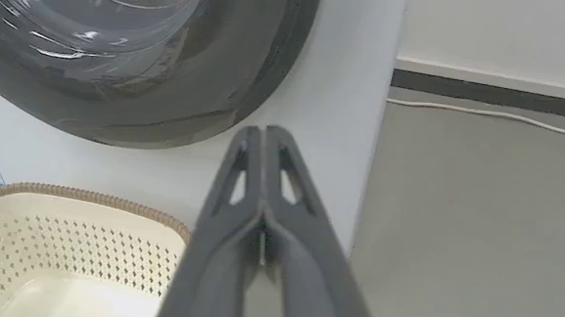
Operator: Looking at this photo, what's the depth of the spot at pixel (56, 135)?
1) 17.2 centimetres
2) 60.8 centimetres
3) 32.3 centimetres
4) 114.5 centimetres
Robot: 2) 60.8 centimetres
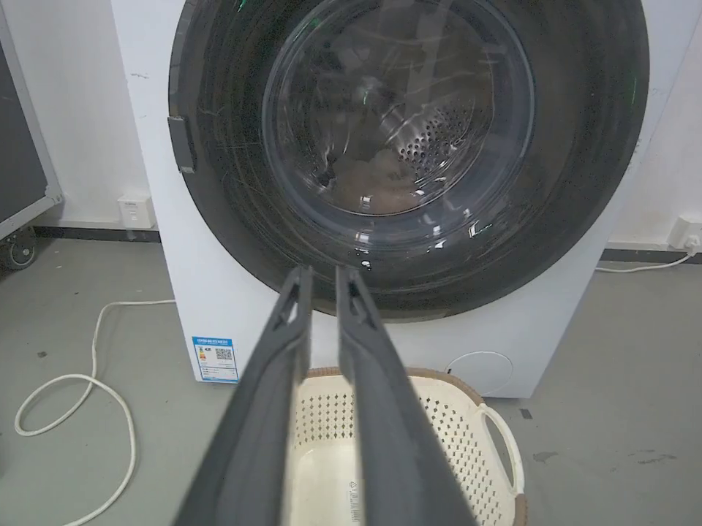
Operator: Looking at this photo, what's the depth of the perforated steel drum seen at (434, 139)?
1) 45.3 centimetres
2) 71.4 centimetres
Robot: 1) 45.3 centimetres
